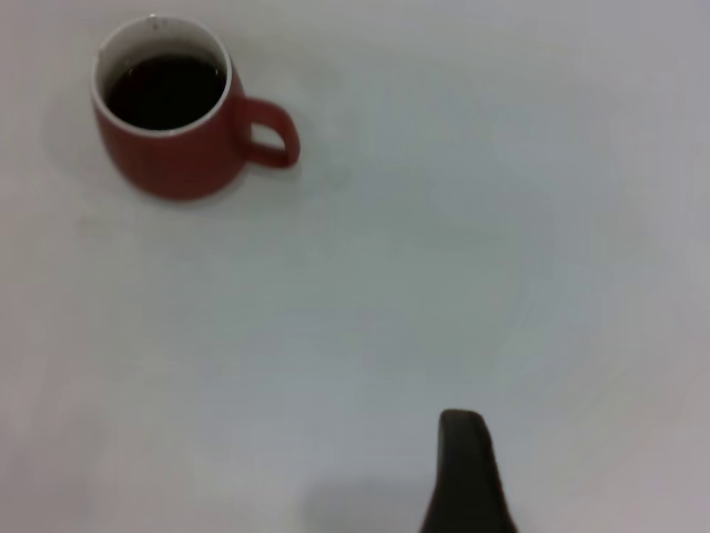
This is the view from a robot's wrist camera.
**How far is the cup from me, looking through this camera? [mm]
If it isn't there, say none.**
398 mm

